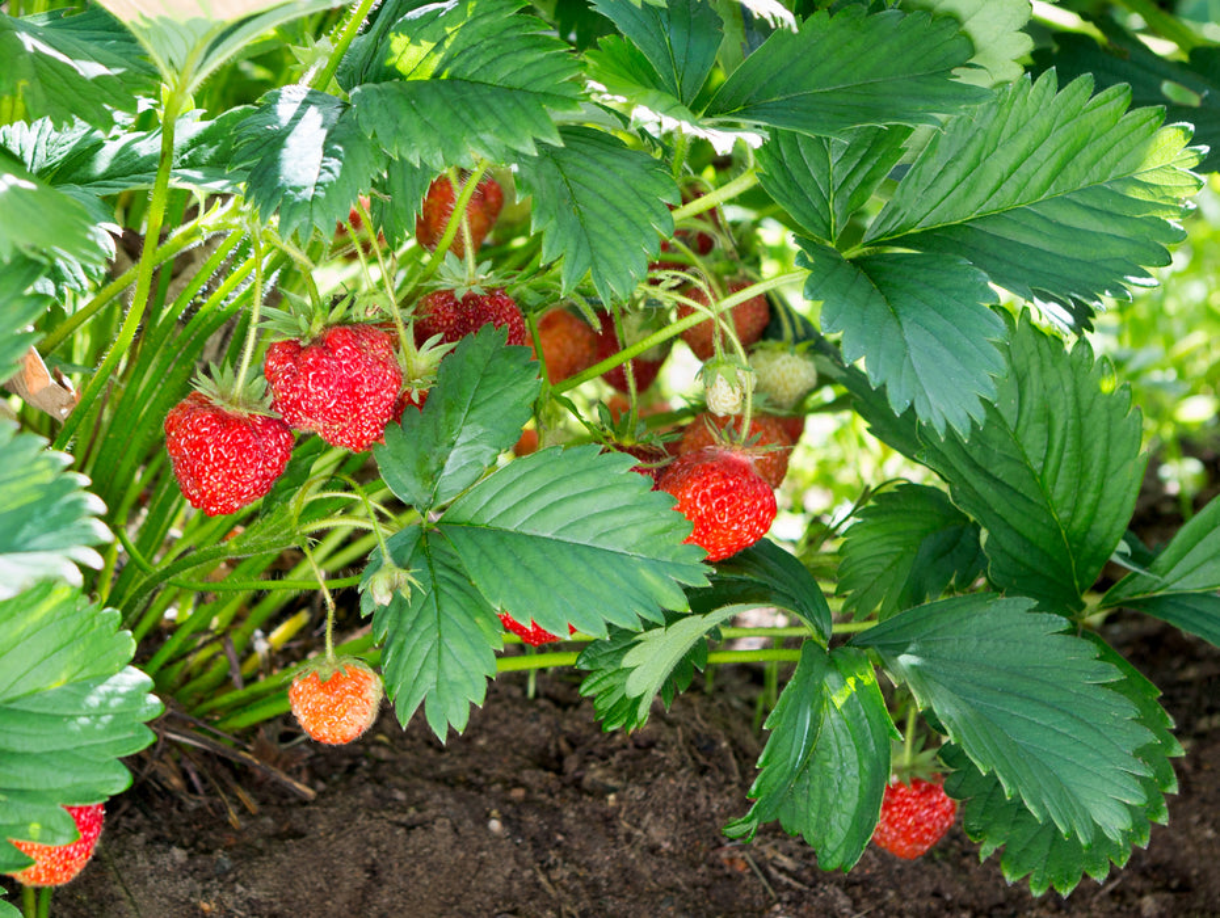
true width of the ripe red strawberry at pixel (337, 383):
1.3 inches.
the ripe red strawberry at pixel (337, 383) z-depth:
16.4 inches.
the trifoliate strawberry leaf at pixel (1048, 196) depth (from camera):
18.2 inches.
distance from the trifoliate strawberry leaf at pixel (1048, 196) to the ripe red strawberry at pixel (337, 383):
7.7 inches.
